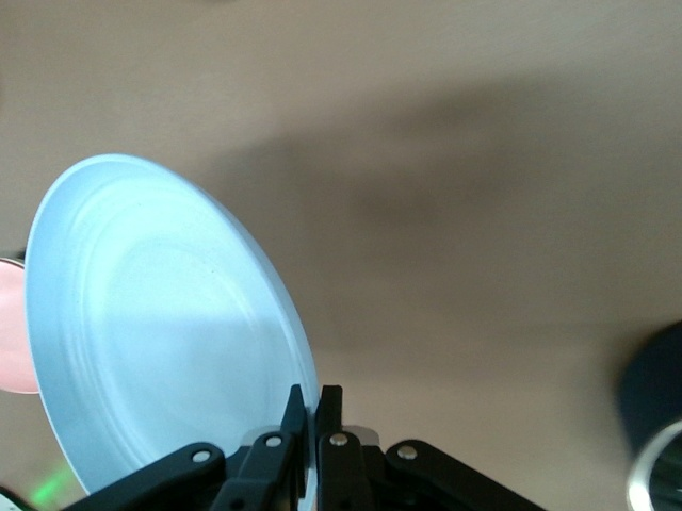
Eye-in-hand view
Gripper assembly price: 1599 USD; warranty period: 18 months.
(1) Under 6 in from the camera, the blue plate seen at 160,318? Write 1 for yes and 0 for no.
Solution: 0
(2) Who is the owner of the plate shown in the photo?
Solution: The photo does not provide any information from which the owner of the plate can be determined.
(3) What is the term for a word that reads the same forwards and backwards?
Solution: Such a word is called a palindrome.
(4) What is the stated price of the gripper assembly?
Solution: 1599 USD
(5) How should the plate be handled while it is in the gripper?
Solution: It should be held firmly by its rim and moved slowly so that it does not slip.
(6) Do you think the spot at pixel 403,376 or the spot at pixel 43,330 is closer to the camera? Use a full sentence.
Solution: Comparing the spot at pixel 403,376 with the spot at pixel 43,330, the nearer to the camera is the spot at pixel 43,330.
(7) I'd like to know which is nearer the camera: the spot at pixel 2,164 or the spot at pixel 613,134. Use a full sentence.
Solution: Between the spot at pixel 2,164 and the spot at pixel 613,134, the one closer to the camera is the spot at pixel 613,134.
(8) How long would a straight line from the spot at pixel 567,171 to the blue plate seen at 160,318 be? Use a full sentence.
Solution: The direct distance between the spot at pixel 567,171 and the blue plate seen at 160,318 works out to 10.8 in.
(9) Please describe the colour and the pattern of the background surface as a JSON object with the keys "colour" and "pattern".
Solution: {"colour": "beige", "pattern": "plain"}
